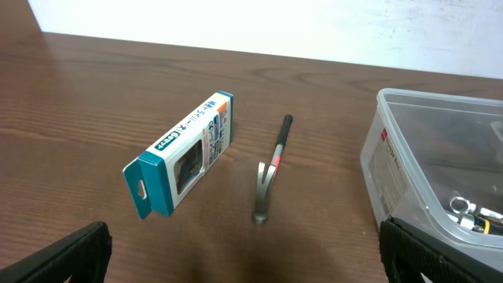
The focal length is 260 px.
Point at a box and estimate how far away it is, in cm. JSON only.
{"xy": [163, 174], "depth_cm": 22.4}
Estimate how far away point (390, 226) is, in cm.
8.7
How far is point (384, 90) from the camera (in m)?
0.285
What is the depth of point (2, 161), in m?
0.303
